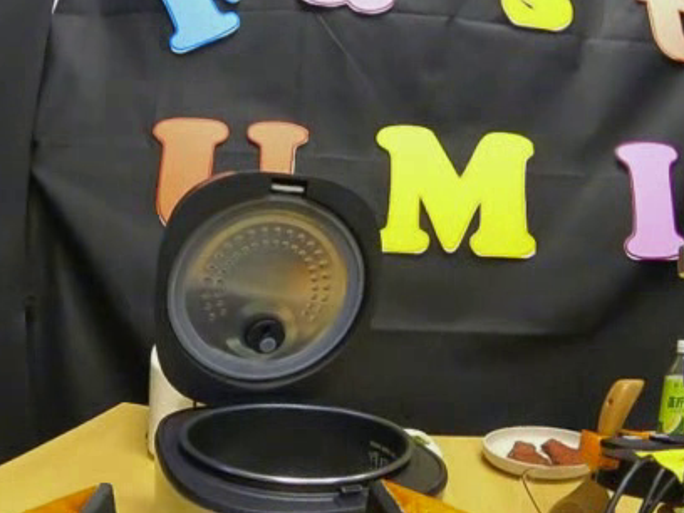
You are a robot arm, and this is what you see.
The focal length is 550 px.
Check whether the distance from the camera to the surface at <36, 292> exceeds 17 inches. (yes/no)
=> yes
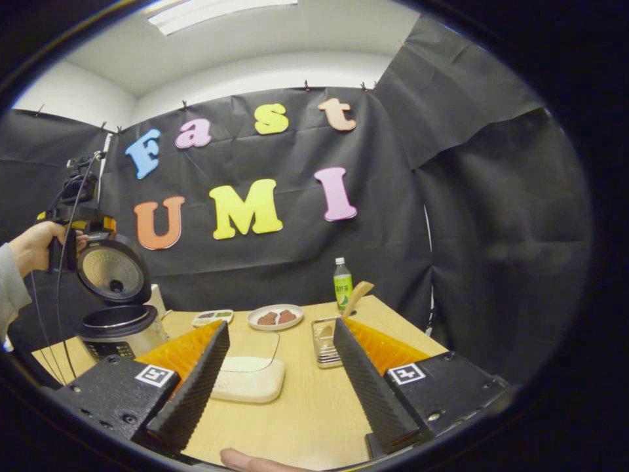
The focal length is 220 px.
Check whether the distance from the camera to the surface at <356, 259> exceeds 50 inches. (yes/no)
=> no
